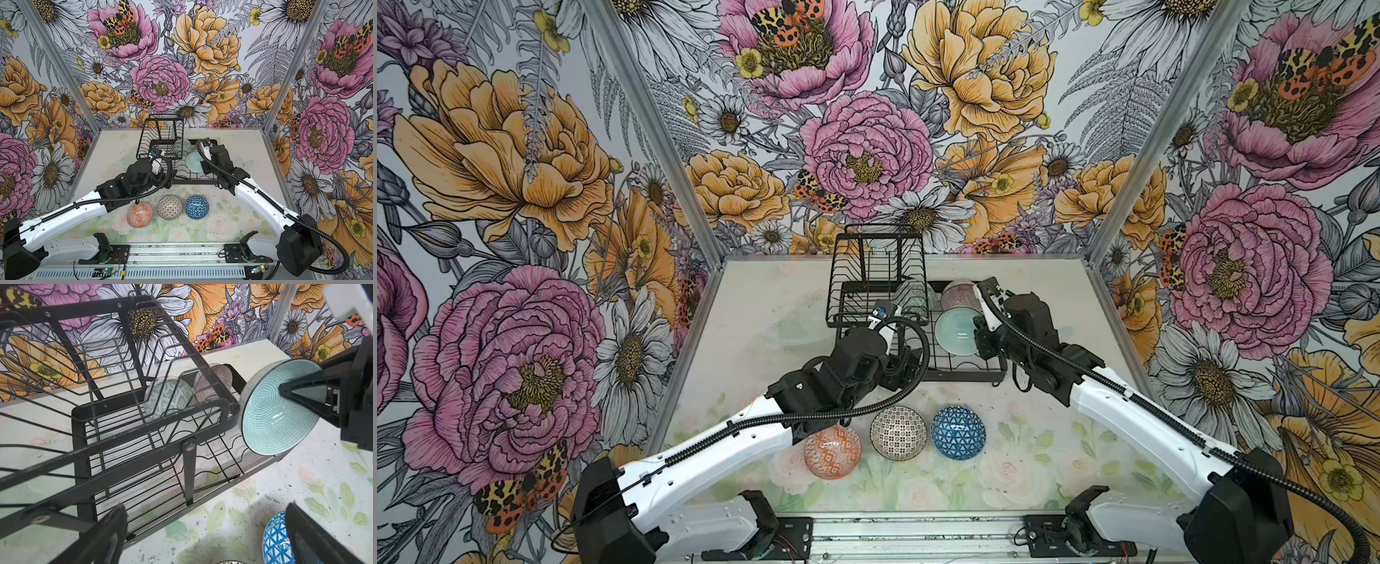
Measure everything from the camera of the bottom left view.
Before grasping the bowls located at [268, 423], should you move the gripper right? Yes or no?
yes
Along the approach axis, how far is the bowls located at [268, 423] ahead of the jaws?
About 14.4 cm.
